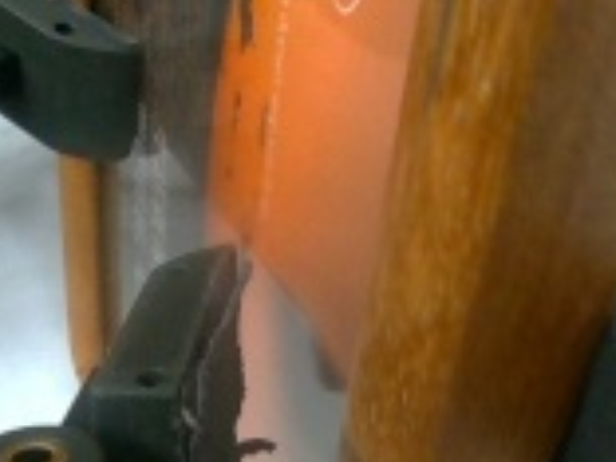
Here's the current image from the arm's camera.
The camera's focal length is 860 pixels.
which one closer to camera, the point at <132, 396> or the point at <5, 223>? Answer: the point at <132, 396>
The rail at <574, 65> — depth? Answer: 2.2 in
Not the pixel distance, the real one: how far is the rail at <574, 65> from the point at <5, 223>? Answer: 10.1 in
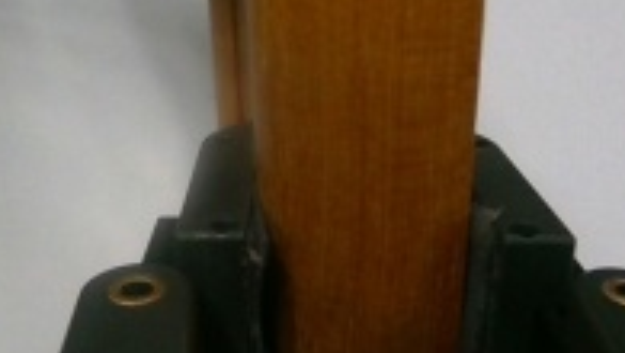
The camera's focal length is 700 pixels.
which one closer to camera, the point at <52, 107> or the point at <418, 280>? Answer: the point at <418, 280>
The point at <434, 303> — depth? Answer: 3.3 in
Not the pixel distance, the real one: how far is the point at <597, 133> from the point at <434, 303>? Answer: 9.7 in
